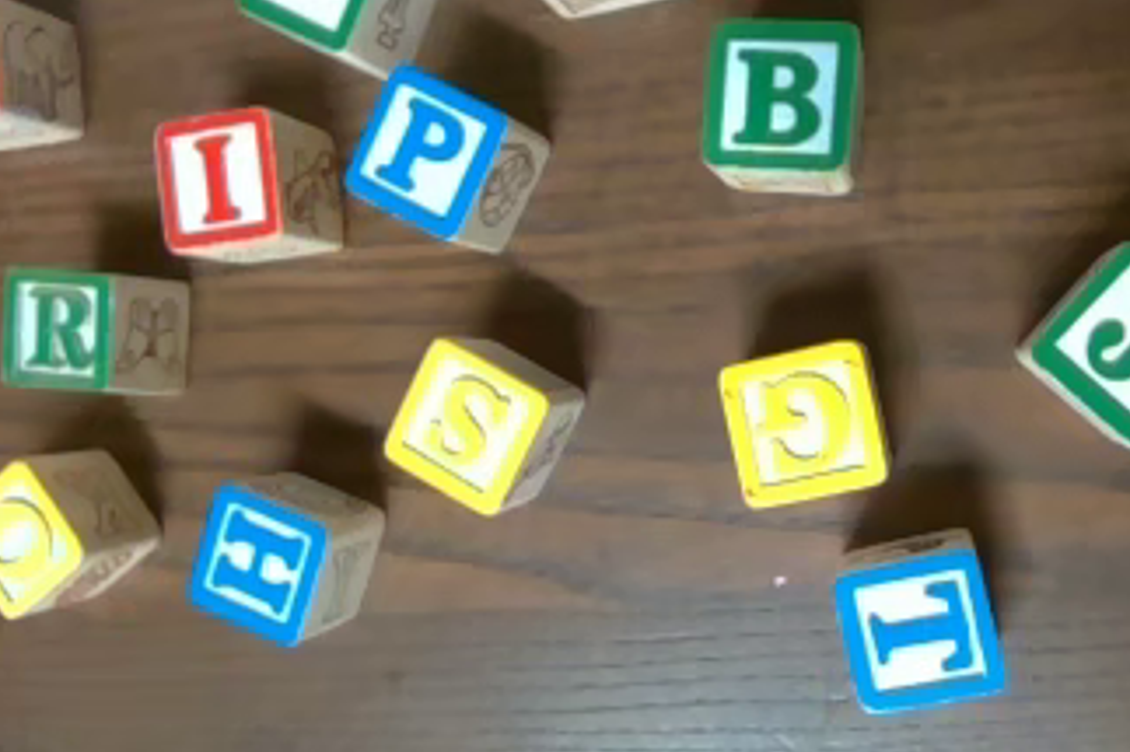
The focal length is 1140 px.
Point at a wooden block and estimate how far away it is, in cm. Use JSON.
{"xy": [491, 410], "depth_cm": 24.7}
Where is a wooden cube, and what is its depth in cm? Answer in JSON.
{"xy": [54, 529], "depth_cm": 27.2}
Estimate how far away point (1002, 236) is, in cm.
25.2
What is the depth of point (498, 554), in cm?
28.1
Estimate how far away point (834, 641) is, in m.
0.266
